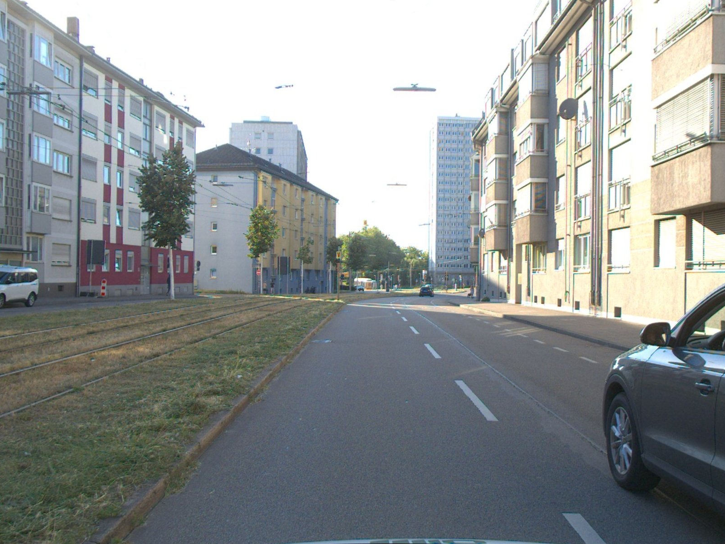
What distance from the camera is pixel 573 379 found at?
11.2 meters

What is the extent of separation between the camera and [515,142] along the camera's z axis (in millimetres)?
43360

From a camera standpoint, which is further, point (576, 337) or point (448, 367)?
point (576, 337)

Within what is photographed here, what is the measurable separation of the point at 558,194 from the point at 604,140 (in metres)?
7.02

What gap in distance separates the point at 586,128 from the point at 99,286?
3674cm

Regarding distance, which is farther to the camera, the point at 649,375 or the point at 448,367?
the point at 448,367

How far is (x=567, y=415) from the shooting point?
323 inches

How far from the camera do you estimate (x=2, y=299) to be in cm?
3378

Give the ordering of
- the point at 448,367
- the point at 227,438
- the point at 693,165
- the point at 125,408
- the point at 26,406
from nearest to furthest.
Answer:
the point at 227,438
the point at 125,408
the point at 26,406
the point at 448,367
the point at 693,165

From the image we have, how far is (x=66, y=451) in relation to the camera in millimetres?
5960

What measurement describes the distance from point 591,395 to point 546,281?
26.4 meters

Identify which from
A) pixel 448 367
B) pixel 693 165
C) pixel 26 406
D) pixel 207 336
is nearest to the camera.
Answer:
pixel 26 406

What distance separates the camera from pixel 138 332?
63.5 feet

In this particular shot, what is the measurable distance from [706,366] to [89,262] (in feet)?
164

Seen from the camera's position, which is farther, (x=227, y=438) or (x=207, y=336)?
(x=207, y=336)

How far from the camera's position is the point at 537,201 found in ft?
115

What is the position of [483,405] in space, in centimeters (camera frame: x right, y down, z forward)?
(148, 156, 891)

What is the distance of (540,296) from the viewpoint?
36.3 m

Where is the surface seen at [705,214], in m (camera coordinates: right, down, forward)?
(8.78, -1.40, 18.41)

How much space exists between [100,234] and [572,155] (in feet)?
115

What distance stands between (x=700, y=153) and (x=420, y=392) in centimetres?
1058

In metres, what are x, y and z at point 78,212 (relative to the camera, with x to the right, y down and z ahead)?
(-18.73, -3.76, 49.03)

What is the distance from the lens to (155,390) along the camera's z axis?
30.4 ft
